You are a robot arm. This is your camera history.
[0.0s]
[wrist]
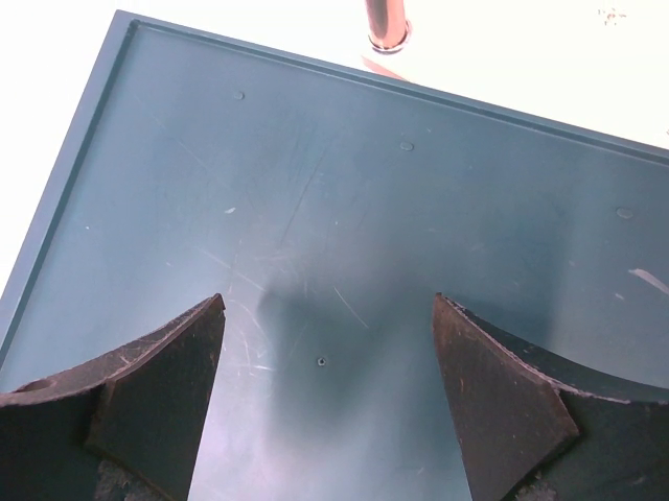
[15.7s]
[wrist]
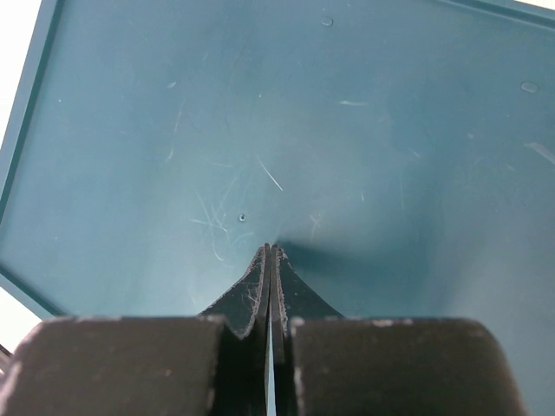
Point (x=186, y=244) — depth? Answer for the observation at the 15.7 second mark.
roughly 169 millimetres
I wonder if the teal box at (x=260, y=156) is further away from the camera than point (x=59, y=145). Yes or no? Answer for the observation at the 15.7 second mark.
no
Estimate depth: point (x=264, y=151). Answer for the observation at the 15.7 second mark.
roughly 153 millimetres
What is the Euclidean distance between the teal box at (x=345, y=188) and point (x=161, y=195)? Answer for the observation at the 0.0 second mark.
roughly 86 millimetres
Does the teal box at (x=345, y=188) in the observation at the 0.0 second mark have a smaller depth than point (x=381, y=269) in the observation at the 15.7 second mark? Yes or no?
no
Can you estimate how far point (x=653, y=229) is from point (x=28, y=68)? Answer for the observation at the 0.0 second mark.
roughly 434 millimetres
